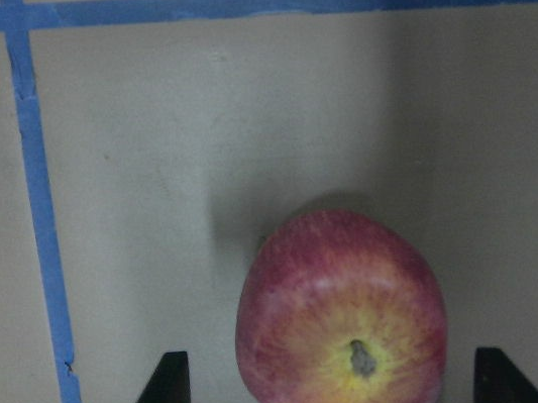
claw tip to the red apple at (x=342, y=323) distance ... 24 mm
